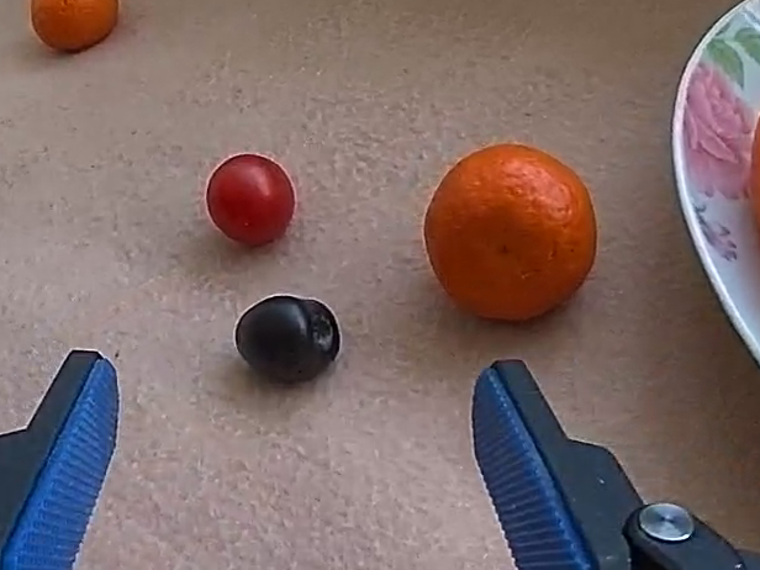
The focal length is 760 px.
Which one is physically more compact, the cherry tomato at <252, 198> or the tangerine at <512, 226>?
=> the cherry tomato
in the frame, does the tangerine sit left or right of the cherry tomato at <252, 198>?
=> right
